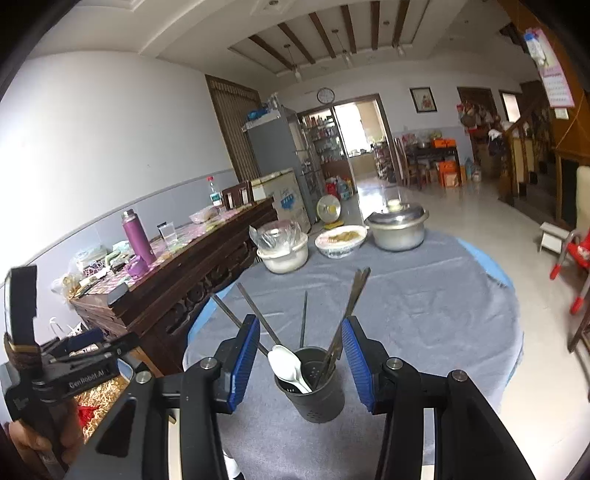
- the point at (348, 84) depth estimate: 3.56 m
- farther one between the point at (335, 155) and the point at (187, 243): the point at (335, 155)
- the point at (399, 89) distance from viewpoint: 3.30 m
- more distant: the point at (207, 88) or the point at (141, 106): the point at (207, 88)
